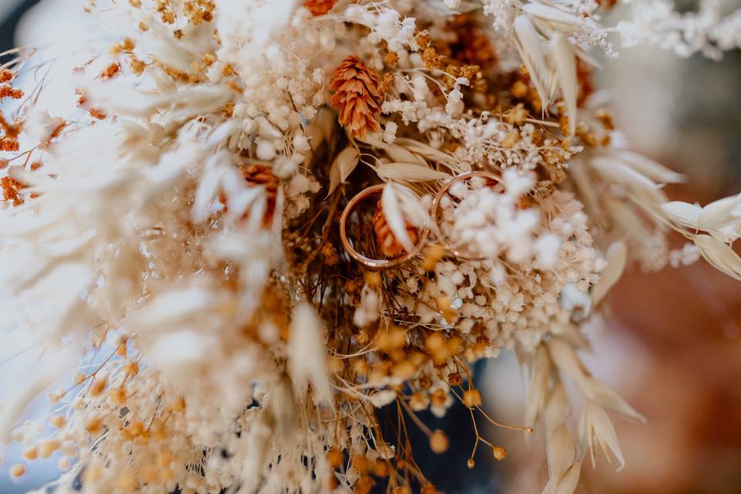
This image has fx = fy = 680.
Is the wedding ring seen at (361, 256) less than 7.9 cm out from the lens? no
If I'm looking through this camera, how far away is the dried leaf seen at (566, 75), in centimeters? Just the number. 17
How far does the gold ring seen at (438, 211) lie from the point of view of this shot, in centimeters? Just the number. 17
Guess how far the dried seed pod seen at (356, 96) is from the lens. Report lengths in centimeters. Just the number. 17
